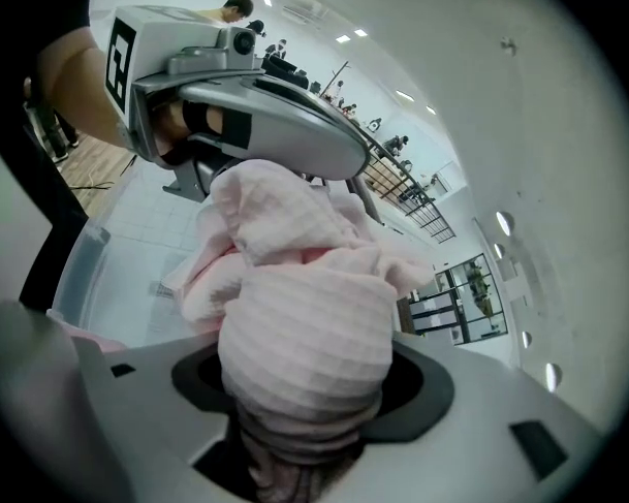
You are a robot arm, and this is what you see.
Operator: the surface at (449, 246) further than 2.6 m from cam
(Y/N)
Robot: Y.
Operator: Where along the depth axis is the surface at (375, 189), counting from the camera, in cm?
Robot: It's roughly 371.0 cm from the lens.
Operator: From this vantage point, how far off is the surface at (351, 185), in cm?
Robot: The depth is 71.2 cm.
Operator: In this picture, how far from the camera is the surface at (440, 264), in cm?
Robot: Maybe 629.6 cm.
